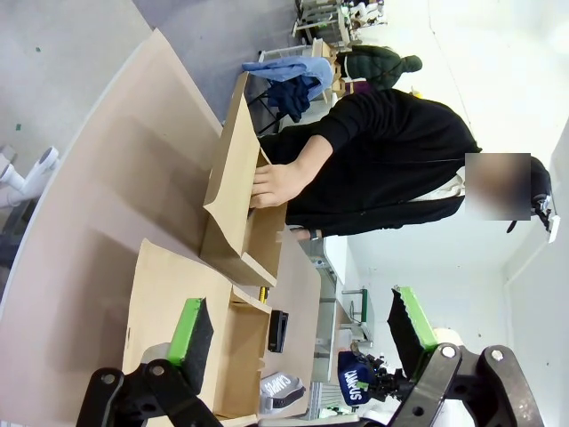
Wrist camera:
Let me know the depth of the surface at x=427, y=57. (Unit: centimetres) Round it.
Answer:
335 centimetres, roughly.
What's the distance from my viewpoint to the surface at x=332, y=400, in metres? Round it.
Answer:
That's 2.26 metres.
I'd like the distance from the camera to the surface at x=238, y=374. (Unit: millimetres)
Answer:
That's 615 millimetres.
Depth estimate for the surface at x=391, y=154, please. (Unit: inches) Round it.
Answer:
Estimated at 35 inches.
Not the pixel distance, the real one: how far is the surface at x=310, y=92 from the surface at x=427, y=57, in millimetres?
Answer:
Looks like 1922 millimetres.
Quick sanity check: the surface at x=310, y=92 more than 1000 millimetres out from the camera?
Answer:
yes
